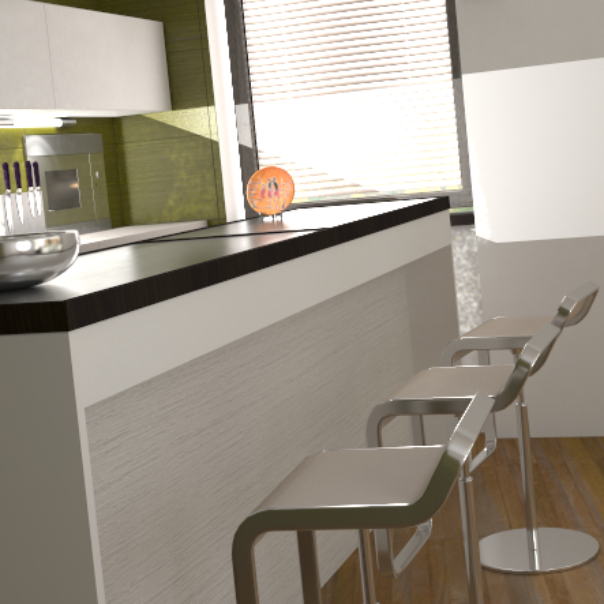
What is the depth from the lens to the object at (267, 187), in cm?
440.8
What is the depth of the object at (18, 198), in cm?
492.3
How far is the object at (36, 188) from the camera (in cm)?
505.5
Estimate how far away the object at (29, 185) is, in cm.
500.7
